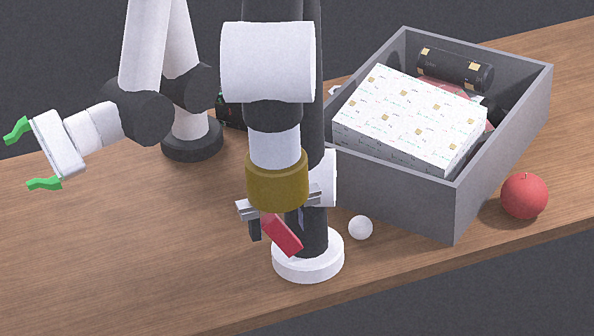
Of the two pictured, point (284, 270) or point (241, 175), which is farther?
point (241, 175)

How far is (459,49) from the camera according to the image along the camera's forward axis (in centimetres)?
206.3

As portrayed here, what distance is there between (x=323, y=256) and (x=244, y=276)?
131 mm

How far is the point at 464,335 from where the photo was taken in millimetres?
2752

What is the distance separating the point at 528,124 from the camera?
1.957 meters

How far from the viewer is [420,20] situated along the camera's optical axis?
3.971 m

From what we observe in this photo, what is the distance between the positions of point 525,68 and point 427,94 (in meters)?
0.239

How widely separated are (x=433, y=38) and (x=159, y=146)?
0.547 m

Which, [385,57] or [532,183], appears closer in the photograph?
[532,183]

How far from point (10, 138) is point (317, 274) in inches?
20.89

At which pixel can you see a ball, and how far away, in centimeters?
(360, 227), 179.1 centimeters

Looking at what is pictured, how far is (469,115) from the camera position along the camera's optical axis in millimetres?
1843

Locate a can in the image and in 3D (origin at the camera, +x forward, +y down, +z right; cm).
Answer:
(455, 68), at (198.2, -17.6, 28.1)

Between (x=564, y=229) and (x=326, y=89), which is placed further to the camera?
(x=326, y=89)

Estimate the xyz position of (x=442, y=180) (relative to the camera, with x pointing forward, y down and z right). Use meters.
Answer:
(1.738, 0.019, 0.226)

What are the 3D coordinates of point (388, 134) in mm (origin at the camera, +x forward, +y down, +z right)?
(1826, -54, 149)

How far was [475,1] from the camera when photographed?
4.059 meters

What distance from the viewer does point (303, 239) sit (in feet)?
5.615

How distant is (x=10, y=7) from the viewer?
4197 mm
